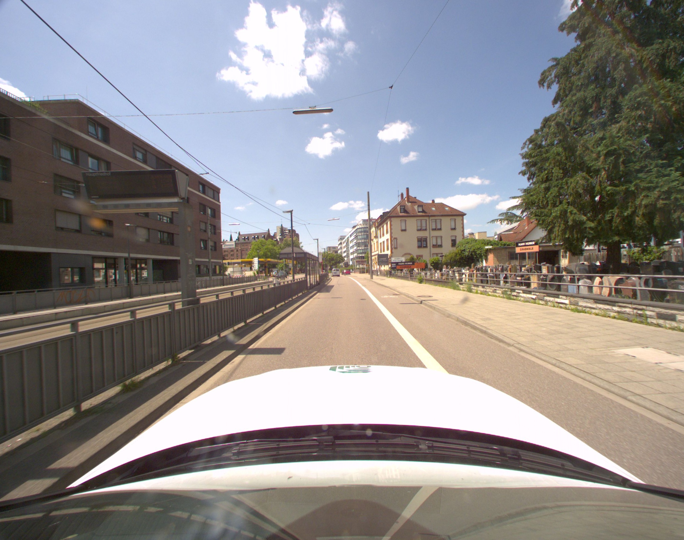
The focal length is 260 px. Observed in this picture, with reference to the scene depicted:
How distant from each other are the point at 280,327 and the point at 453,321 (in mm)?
4759

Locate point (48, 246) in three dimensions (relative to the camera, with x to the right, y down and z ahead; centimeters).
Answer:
(-2353, -171, 2020)

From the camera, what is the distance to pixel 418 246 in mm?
49983

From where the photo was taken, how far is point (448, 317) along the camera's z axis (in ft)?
25.7

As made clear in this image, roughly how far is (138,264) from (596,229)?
41.0 m

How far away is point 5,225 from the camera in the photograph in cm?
1767

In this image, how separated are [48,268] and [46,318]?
53.3 feet

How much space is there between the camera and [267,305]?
8.77 m

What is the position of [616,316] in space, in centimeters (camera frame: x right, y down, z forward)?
(633, 111, 601)

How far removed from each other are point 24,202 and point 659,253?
1709 inches

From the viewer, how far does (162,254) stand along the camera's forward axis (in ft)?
107

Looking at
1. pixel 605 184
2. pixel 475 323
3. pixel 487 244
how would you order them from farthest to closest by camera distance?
pixel 487 244 → pixel 605 184 → pixel 475 323

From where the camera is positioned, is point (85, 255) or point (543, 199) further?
point (85, 255)

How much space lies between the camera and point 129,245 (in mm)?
27674

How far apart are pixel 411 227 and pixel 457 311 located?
43.4m

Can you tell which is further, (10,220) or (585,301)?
(10,220)

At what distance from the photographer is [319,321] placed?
7.56 metres

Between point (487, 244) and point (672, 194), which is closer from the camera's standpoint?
point (672, 194)

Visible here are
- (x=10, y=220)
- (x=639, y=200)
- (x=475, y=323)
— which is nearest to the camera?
(x=475, y=323)

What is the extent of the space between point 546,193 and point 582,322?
7746 millimetres

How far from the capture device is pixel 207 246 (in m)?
37.5

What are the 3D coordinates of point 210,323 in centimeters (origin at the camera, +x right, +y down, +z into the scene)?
(-276, 110, 520)

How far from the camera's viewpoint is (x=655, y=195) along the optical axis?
8179 millimetres
